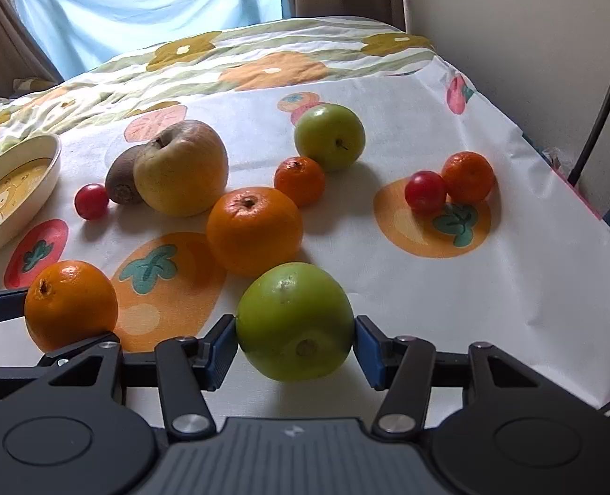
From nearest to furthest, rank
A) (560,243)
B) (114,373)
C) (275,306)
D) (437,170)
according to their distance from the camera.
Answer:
(114,373) → (275,306) → (560,243) → (437,170)

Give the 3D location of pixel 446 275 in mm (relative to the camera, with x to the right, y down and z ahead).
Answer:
(88, 17, 205)

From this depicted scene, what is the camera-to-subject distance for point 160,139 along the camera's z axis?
0.23 metres

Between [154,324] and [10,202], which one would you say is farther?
[10,202]

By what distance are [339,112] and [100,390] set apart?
237mm

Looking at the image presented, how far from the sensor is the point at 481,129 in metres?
0.25

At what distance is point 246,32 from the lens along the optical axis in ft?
3.46

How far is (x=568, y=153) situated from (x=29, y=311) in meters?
0.94

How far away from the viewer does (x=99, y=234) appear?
0.26 meters

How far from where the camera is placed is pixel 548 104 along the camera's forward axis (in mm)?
645

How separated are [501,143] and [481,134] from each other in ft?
0.13

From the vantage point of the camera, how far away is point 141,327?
198 mm

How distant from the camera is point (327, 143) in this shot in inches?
9.69

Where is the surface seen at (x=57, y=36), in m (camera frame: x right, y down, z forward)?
(-1.208, -1.036, 1.155)

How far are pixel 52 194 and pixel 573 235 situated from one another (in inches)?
17.68

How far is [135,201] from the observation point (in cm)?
26.4

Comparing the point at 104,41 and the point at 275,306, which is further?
the point at 104,41

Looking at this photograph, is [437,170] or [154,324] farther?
[437,170]

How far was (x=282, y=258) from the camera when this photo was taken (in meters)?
0.20

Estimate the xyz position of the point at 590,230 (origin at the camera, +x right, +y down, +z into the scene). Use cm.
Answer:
(16.2, -0.8, 14.9)

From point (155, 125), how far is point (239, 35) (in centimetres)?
90.4

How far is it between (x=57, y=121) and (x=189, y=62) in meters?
0.47

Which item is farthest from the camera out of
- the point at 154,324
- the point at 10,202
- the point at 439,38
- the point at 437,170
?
the point at 439,38
